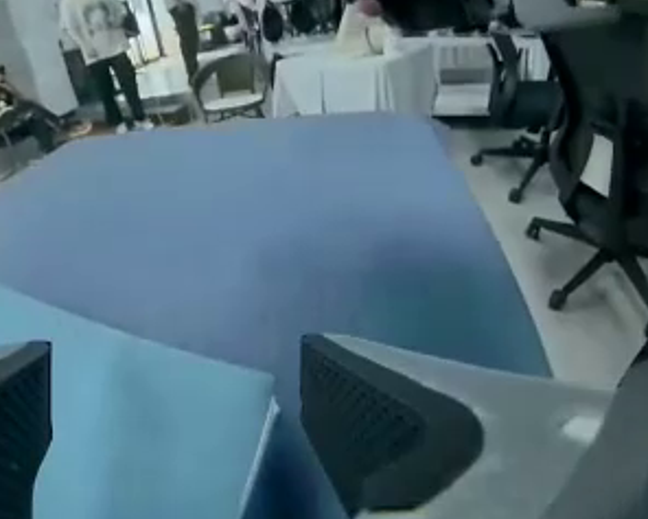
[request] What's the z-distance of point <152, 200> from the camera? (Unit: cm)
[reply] 32.6 cm.
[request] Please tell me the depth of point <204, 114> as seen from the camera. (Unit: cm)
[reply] 197.5 cm.
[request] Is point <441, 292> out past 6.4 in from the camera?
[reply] Yes.
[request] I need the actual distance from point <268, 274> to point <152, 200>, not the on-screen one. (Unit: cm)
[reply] 17.5 cm.
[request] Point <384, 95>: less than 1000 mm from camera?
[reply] No.
